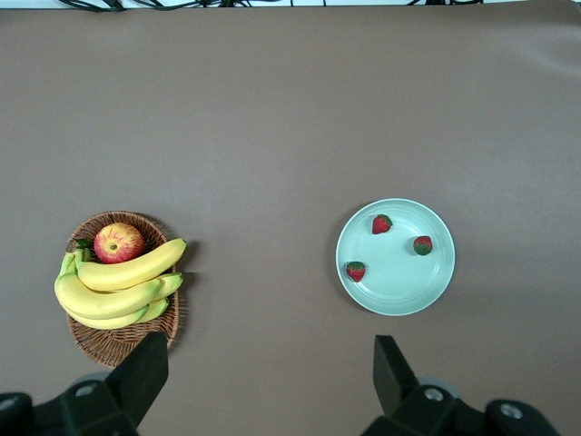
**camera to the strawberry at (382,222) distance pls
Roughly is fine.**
I'd estimate 59cm.

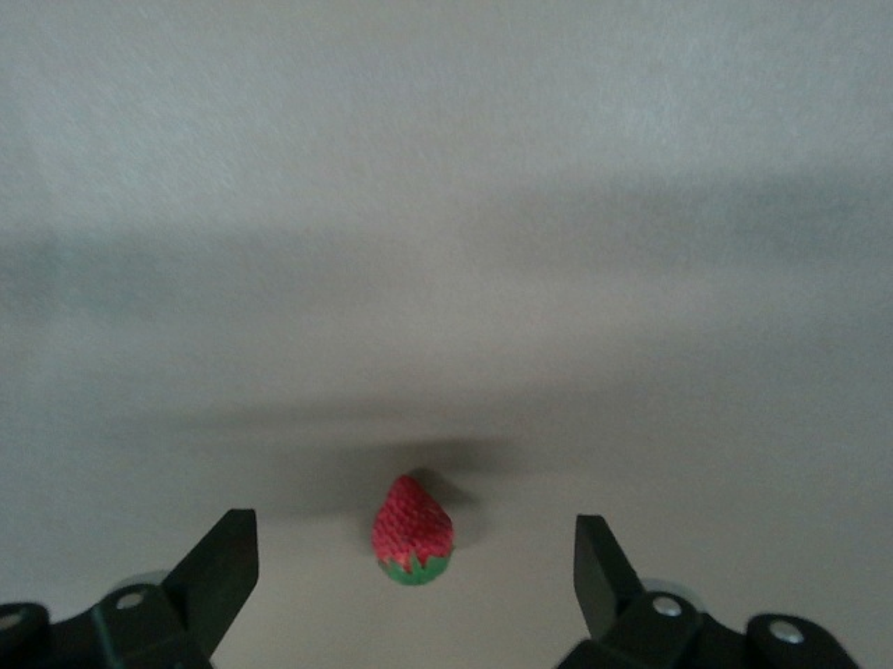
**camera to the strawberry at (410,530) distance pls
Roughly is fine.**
I'd estimate 20cm.

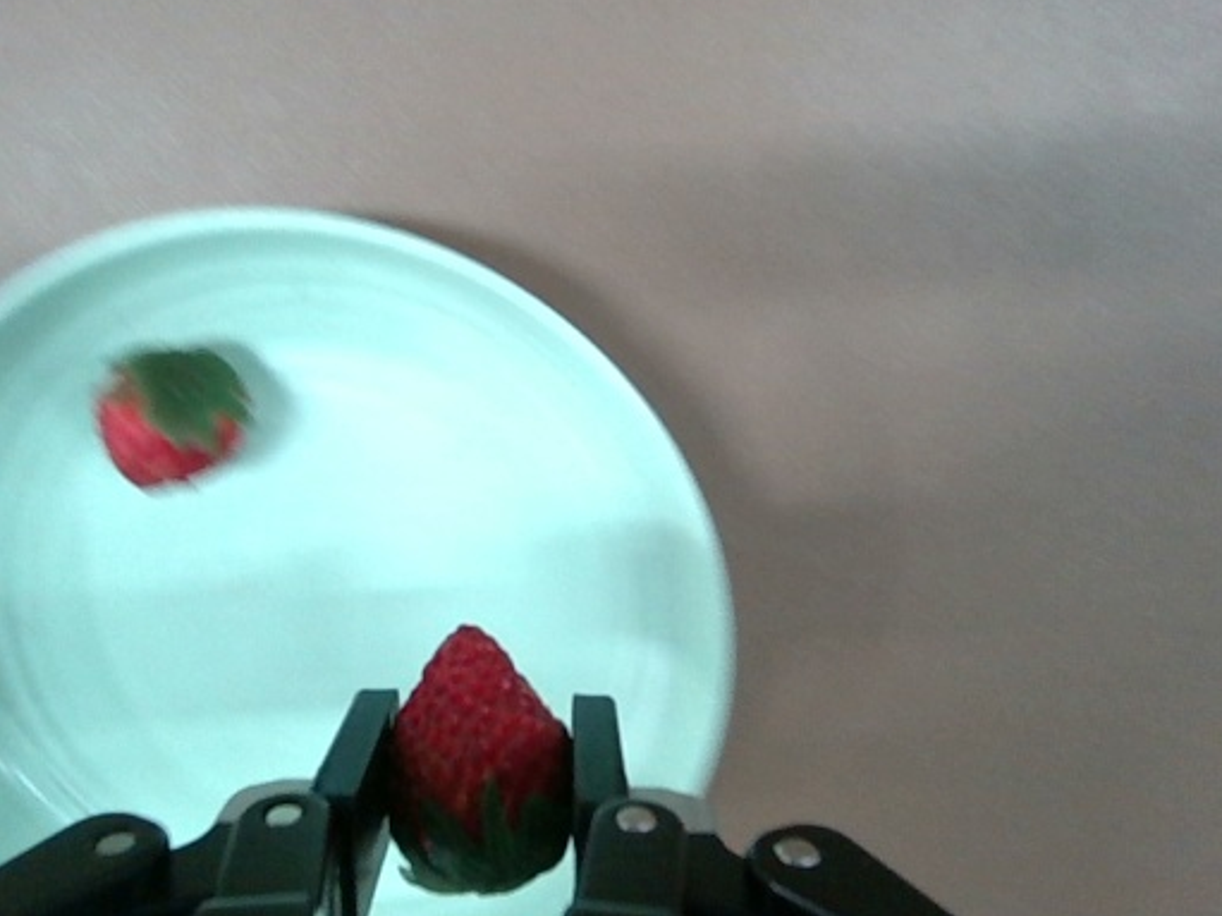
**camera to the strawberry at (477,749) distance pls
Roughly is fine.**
I'd estimate 14cm.

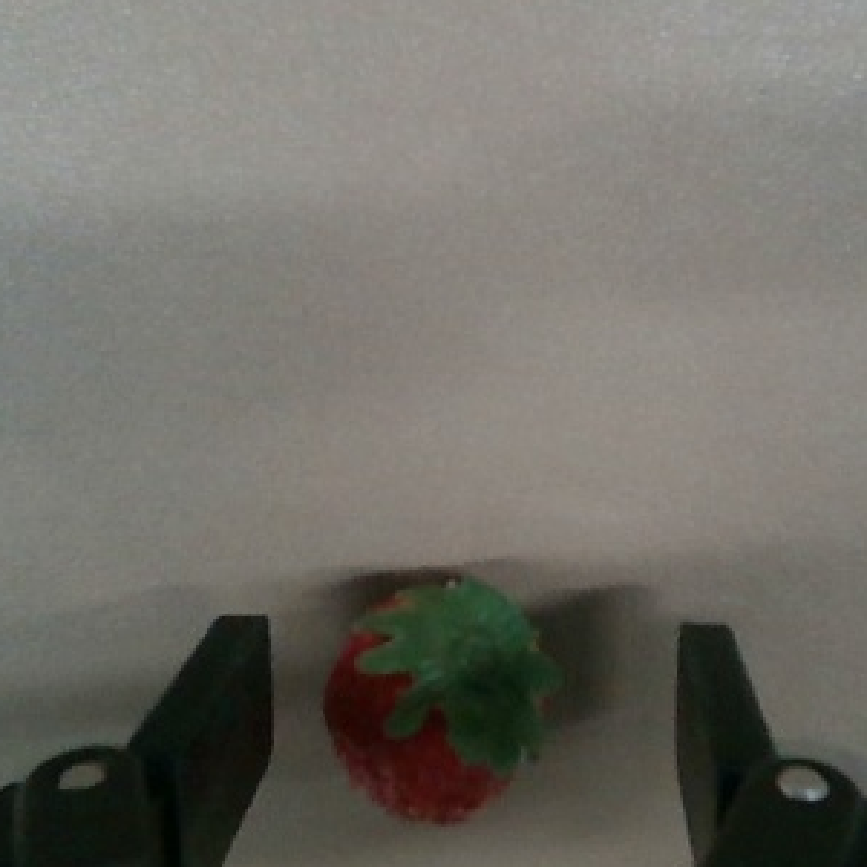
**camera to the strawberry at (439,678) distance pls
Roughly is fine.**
I'd estimate 15cm.

